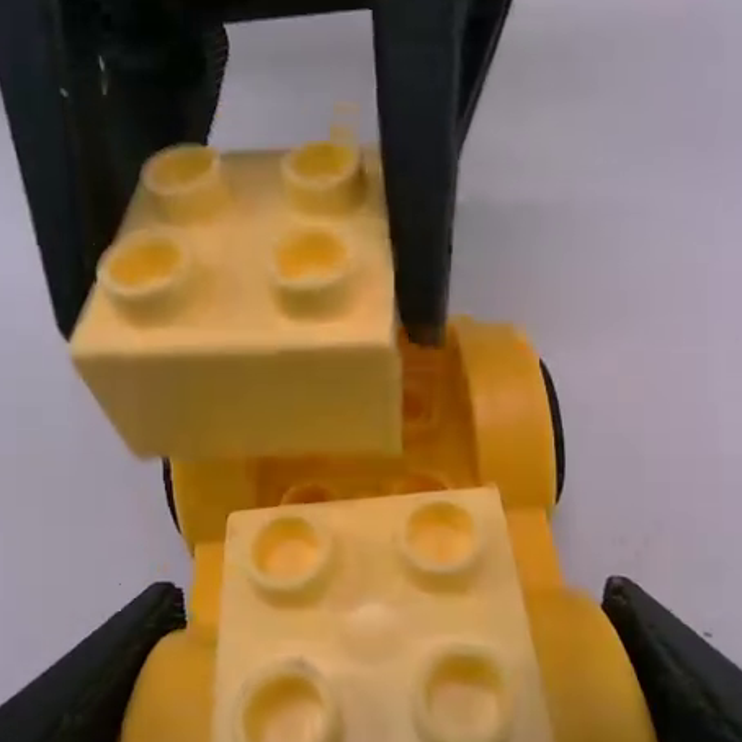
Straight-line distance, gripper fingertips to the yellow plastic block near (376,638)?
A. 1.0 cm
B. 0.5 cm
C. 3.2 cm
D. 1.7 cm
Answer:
C
